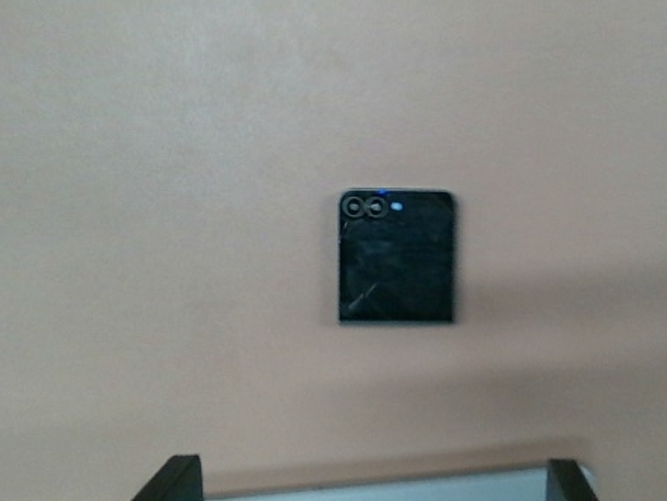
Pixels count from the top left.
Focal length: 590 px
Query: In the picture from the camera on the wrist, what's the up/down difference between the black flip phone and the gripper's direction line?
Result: About 5.2 centimetres up.
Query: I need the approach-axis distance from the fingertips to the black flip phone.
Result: Close to 20.9 centimetres.
